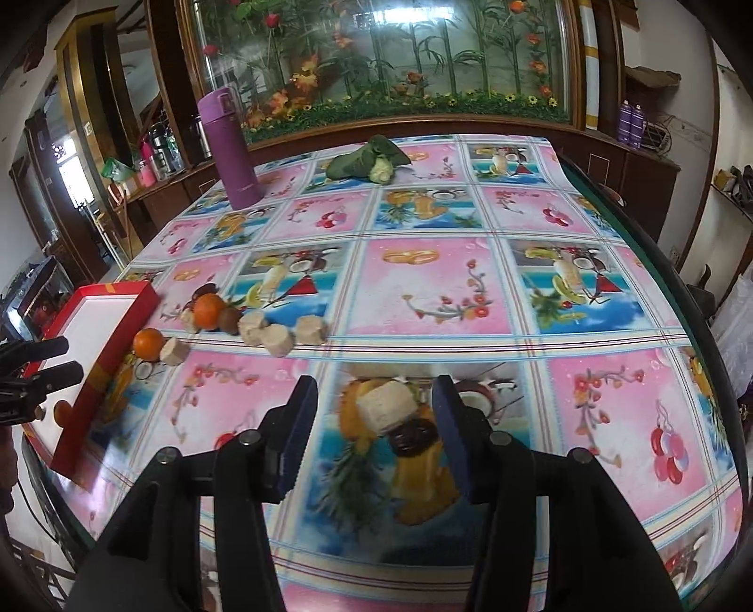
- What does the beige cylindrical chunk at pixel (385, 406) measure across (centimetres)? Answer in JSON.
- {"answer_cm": 3.0}
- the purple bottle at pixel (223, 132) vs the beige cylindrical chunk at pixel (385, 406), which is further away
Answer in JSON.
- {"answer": "purple bottle"}
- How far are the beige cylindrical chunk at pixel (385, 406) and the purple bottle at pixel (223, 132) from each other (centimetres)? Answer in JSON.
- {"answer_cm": 47.5}
